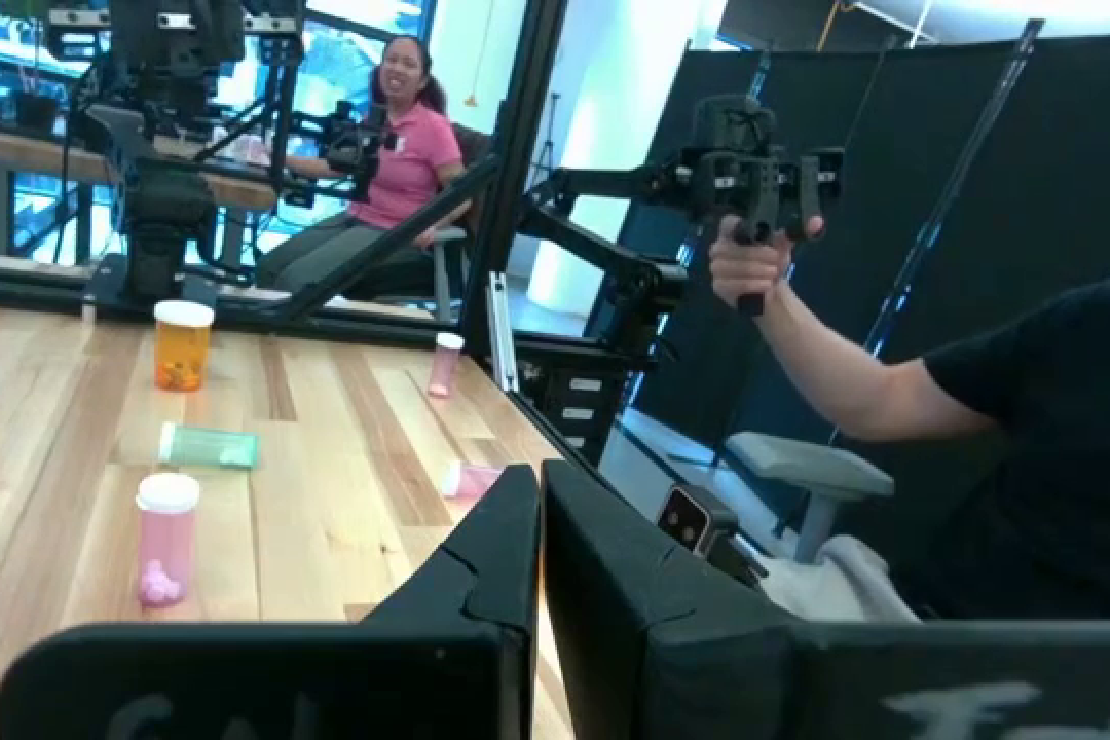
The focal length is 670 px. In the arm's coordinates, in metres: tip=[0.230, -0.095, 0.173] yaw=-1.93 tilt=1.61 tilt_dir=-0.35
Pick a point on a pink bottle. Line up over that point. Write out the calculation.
Pink bottle: at (167, 490)
Spot straight below the gripper: below the picture
Gap right in the picture ~ -0.130 m
Gap up in the picture ~ 0.186 m
Picture right, in the arm's axes = (cos(yaw), sin(yaw)) = (cos(-1.93), sin(-1.93)) = (-0.352, -0.936)
Picture up, in the arm's axes = (-sin(yaw), cos(yaw)) = (0.936, -0.352)
Move = gap right * picture right + gap up * picture up = -0.130 * (-0.352, -0.936) + 0.186 * (0.936, -0.352) = (0.220, 0.056) m
Target = tip + move = (0.230, -0.095) + (0.220, 0.056) = (0.450, -0.039) m
Length of the move = sqrt(0.220**2 + 0.056**2) = 0.227 m
Lined up before the move (within 0.02 m)? 0.227 >= 0.02, so no
